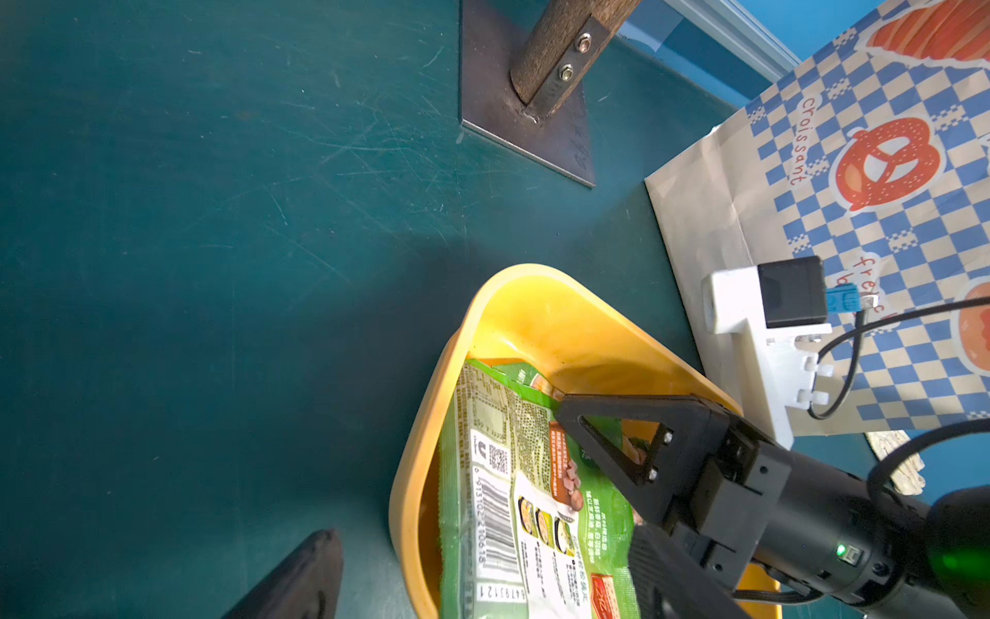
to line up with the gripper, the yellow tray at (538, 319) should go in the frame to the left.
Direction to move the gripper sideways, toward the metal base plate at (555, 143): right.
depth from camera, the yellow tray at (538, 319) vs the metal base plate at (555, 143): closer
